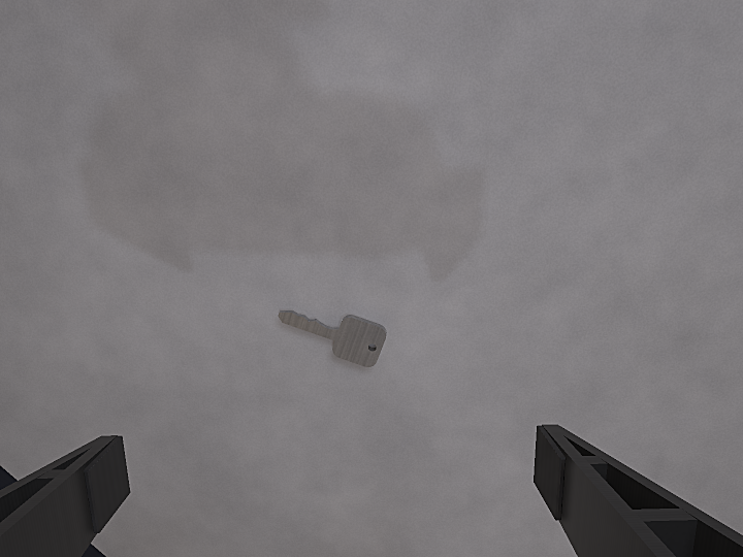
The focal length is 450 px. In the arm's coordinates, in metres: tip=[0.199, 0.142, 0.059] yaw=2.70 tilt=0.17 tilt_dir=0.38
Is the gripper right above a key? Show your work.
Key: pixel (345, 335)
Spot straight below the gripper: (371, 306)
Error right in the image ≈ -0.012 m
Error up in the image ≈ -0.014 m
Image right, in the arm's axes = (cos(yaw), sin(yaw)) = (cos(2.70), sin(2.70)) = (-0.904, 0.427)
Image up, in the arm's axes = (-sin(yaw), cos(yaw)) = (-0.427, -0.904)
Move = error right · image right + error up · image up = -0.012 · (-0.904, 0.427) + (-0.014) · (-0.427, -0.904) = (0.017, 0.008) m
Target = tip + move = (0.199, 0.142) + (0.017, 0.008) = (0.216, 0.150) m
Length of the move = √(0.017² + 0.008²) = 0.019 m
Lined up (within 0.02 m)? 0.019 < 0.02, so yes
